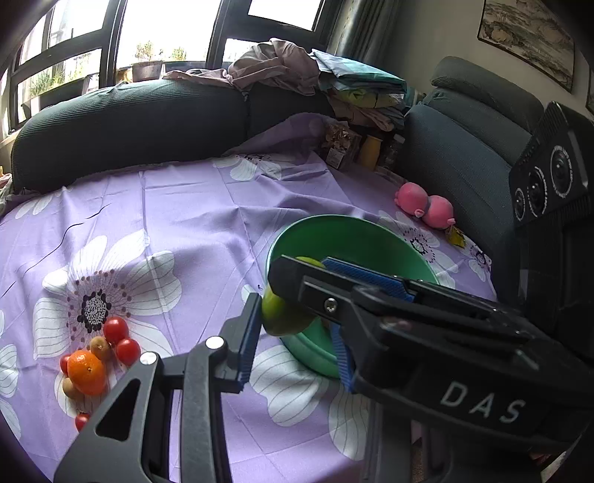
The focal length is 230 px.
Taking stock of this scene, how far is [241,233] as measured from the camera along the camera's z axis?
0.326 m

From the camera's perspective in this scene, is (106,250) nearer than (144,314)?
No

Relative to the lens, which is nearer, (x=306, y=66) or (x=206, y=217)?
(x=206, y=217)

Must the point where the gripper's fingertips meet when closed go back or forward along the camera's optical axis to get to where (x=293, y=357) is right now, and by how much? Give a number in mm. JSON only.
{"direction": "forward", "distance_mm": 57}

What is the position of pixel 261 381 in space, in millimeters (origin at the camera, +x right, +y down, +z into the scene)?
(-32, 119, 169)

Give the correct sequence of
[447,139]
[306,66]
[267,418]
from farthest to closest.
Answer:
[447,139] → [306,66] → [267,418]

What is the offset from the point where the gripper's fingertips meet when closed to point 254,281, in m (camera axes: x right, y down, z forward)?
(-0.053, 0.012, 0.143)

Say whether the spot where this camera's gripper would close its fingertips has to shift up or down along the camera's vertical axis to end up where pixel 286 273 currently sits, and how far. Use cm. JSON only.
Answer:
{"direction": "up", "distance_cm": 2.2}

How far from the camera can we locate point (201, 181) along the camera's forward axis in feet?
1.343

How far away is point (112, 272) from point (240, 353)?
231 millimetres

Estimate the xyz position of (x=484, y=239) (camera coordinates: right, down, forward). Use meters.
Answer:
(0.548, -0.010, 0.505)

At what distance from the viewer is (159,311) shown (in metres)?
0.208

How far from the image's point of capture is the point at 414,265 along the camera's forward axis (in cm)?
26.4

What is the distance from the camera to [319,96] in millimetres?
591

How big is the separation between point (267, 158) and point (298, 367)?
48.8cm

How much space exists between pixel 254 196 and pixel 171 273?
0.220m

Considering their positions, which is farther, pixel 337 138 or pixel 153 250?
pixel 337 138

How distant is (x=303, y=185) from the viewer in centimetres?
47.3

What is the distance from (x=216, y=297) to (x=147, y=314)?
0.280 ft

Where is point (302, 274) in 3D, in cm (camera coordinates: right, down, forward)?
(0.2, 1.2, 9.1)

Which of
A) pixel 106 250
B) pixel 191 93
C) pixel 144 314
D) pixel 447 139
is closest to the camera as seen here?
pixel 144 314

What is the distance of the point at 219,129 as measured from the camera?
0.505 meters

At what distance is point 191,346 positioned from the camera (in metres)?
0.187

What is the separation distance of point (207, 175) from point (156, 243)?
0.226 m

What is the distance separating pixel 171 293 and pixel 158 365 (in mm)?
187

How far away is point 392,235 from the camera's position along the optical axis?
0.283 metres

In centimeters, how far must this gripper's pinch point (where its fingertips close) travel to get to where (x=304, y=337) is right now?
4.3
